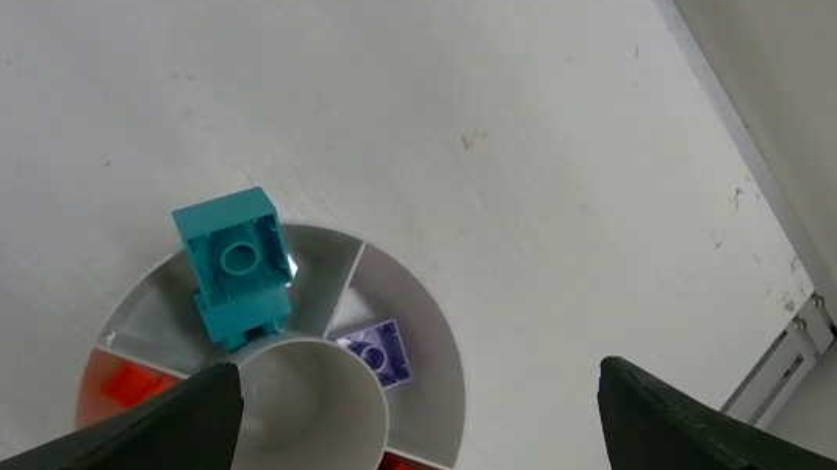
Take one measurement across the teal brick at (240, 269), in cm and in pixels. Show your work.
True span ≈ 3.2 cm
Opposite edges: (196, 281), (288, 258)
Span in the image = sqrt((288 - 196)^2 + (281 - 258)^2) = 95 px
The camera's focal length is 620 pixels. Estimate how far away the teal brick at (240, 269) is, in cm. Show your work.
Depth = focal length * true span / span in the image = 620 * 3.2 / 95 = 20.9 cm
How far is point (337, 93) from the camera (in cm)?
33.7
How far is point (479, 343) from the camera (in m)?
0.371
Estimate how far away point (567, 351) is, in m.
0.397
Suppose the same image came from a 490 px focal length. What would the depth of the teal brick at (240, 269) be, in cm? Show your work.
Depth = focal length * true span / span in the image = 490 * 3.2 / 95 = 16.5 cm
